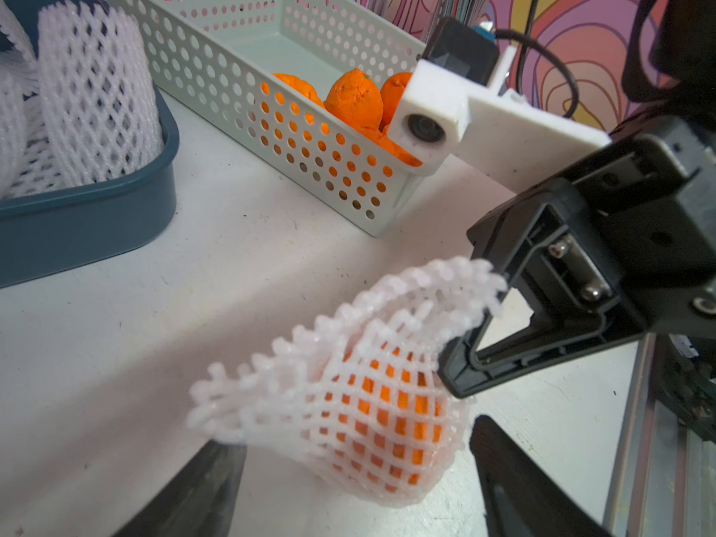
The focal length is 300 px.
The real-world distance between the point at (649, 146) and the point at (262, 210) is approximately 240 millimetres.
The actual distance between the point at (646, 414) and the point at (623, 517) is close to 97 millimetres.
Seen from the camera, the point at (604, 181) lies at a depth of 116 millimetres.
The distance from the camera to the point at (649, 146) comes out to 100 millimetres.
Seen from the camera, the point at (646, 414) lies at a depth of 260 millimetres.
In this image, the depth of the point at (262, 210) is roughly 258 millimetres.
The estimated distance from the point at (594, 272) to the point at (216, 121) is 317 millimetres.
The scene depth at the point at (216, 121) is 289 millimetres.
